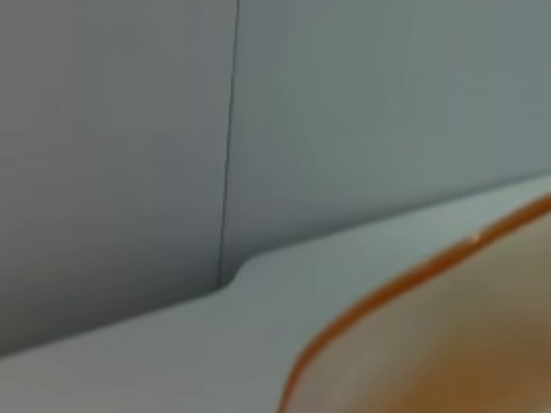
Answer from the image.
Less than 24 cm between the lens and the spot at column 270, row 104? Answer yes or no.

no

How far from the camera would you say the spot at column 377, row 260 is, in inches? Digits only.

24.6

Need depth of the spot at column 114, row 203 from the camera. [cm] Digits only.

54.2

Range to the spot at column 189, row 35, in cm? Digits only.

54.7

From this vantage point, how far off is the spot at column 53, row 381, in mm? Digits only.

472

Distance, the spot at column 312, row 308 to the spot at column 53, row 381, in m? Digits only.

0.132

